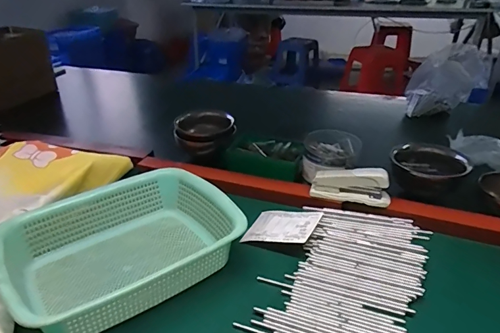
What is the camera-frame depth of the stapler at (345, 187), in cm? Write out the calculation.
Edge pixels: (310, 186), (390, 198)
Physical size parallel to the image plane: about 13.3 cm
Apparent size = sqrt((390 - 310)^2 + (198 - 186)^2) = 81 px
Focal length: about 390 px
Distance from the camera = focal length * physical size / apparent size = 390 * 13.3 / 81 = 64.0 cm
